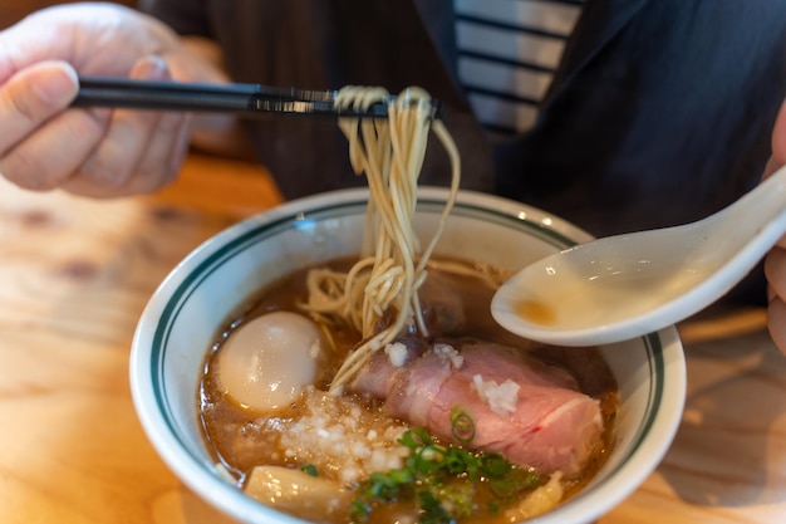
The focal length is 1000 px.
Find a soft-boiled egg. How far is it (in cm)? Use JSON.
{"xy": [269, 360], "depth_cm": 40.8}
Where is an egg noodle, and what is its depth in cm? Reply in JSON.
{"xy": [384, 224], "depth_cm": 41.7}
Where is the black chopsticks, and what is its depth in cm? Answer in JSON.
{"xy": [220, 99], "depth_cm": 40.2}
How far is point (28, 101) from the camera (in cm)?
42.8
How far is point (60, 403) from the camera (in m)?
0.43
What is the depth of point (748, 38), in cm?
42.8
